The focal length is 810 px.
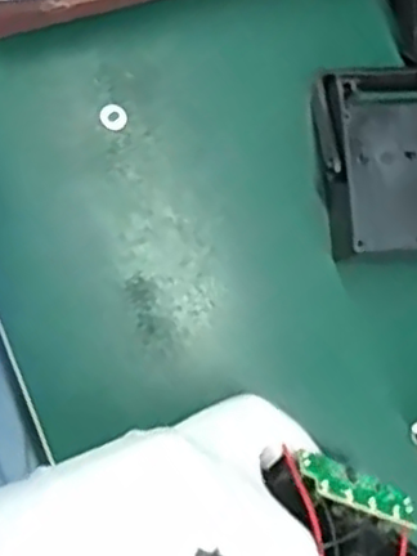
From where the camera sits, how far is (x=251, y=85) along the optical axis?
1.299ft

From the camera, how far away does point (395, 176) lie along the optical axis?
1.324 ft

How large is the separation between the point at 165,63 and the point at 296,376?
0.530ft

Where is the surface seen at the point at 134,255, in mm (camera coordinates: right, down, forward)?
(-35, -11, 384)

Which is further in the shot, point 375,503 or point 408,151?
point 408,151

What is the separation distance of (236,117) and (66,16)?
0.098 m

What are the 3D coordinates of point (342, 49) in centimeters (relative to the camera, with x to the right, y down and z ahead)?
(6.9, -11.6, 40.3)

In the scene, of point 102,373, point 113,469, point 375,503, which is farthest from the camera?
point 102,373

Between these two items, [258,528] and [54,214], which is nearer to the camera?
[258,528]

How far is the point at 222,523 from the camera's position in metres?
0.272

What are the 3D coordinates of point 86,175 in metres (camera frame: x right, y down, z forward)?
(-0.059, -0.049, 0.387)

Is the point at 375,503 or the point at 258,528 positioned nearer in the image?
the point at 258,528

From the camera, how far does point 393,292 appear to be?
1.295 ft

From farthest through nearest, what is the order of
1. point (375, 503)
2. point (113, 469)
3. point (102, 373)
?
1. point (102, 373)
2. point (375, 503)
3. point (113, 469)

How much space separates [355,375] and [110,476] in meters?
0.158

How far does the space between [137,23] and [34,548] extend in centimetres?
25.0

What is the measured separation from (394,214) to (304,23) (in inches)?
4.17

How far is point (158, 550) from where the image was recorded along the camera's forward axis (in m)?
0.258

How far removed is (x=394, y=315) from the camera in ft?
1.293

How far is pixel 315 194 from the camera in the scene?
39.4cm

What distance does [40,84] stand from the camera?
388 millimetres

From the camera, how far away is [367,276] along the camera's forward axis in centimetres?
39.4

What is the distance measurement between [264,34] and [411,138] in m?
0.090
